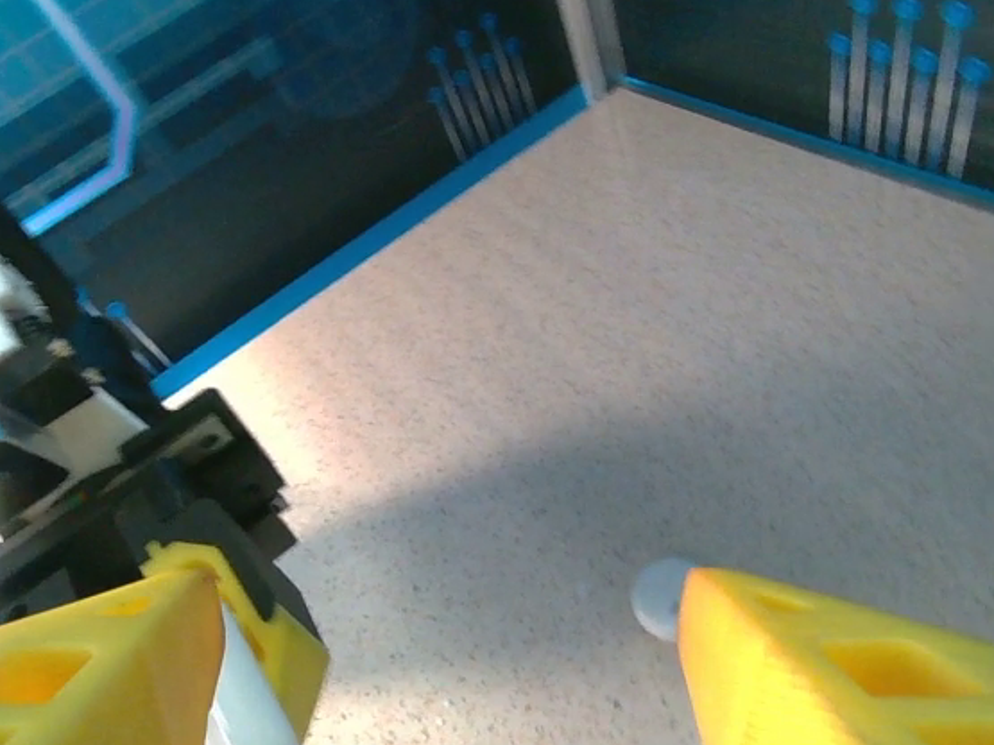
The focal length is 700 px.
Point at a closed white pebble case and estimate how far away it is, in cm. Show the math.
Pixel: (656, 597)
Edge pixels: (648, 633), (669, 557)
Size in pixels = √((669 - 648)² + (633 - 557)²) = 79 px
Real size ≈ 4.6 cm
Depth = focal length · real size / size in pixels = 700 · 4.6 / 79 = 40.8 cm
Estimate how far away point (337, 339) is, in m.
0.717
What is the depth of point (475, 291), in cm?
68.7
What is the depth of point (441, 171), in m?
0.862
